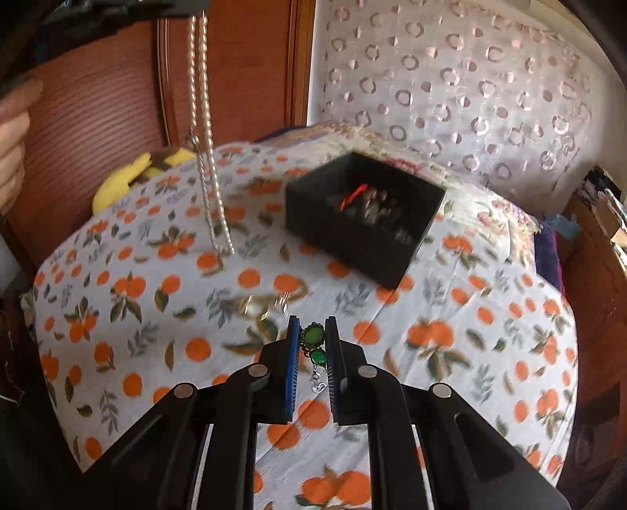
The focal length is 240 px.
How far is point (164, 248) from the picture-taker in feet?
0.73

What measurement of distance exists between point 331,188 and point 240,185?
0.424 feet

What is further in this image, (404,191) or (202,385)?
(404,191)

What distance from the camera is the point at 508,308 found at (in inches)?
7.60

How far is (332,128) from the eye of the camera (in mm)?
1189

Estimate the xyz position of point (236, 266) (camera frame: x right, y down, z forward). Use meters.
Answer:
(-0.070, 0.001, 0.214)

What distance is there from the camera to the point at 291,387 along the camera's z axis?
0.08m

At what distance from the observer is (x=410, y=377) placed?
152 millimetres

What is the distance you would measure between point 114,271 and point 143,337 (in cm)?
10.2

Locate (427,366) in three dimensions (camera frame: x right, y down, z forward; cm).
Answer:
(8.8, 7.8, 15.8)

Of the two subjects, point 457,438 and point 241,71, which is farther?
point 241,71

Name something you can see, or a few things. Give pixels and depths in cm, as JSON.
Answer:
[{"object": "green-stone pendant", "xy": [313, 345], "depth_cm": 11.2}]

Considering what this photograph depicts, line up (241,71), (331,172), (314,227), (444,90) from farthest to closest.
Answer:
(444,90) > (241,71) > (331,172) > (314,227)

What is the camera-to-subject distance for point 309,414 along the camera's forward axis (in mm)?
134

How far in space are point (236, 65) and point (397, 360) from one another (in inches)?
44.57

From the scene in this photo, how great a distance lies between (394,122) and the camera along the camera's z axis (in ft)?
5.42

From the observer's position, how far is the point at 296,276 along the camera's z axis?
210 millimetres

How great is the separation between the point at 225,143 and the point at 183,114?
268mm
